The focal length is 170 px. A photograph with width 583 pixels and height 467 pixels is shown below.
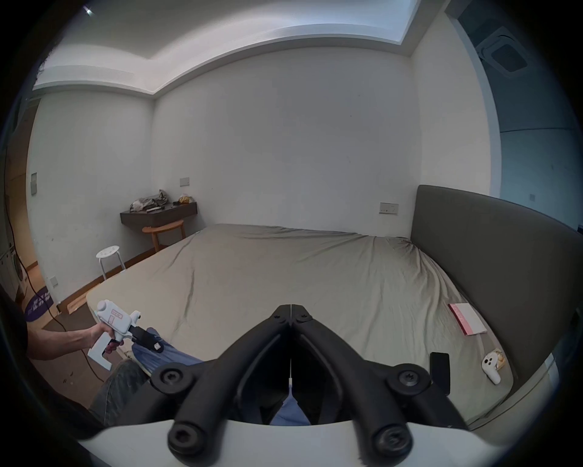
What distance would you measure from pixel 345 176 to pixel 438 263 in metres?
0.995

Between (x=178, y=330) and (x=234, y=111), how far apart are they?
1.825 meters

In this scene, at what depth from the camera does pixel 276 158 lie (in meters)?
1.454

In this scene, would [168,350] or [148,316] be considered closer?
[168,350]

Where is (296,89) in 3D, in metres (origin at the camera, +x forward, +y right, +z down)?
(1.201, 0.047, -1.303)

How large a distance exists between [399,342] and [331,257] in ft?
2.203

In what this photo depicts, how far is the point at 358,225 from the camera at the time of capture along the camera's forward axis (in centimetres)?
146.7

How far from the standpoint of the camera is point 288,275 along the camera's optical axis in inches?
33.98

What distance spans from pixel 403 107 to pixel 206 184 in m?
2.097

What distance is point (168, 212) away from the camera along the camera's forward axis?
1.411 metres

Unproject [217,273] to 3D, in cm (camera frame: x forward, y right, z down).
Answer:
(85.8, -39.6, 21.1)

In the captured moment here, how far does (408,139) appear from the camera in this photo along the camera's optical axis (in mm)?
1122

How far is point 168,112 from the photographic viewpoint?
5.020 ft

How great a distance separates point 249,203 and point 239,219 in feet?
0.703

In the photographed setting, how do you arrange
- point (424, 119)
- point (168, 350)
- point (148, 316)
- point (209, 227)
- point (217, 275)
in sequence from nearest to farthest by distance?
point (168, 350) → point (148, 316) → point (217, 275) → point (424, 119) → point (209, 227)

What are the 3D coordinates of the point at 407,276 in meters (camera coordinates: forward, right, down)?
(0.797, 0.638, 0.235)

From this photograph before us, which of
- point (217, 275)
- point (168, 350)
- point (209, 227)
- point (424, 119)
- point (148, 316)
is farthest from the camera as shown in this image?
point (209, 227)

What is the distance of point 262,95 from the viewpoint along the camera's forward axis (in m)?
1.283

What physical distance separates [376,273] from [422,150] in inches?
46.75

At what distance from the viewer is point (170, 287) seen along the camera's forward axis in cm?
69.4

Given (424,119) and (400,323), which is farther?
(424,119)

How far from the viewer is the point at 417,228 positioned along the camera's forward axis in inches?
47.59

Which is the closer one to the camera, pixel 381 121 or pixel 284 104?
pixel 381 121
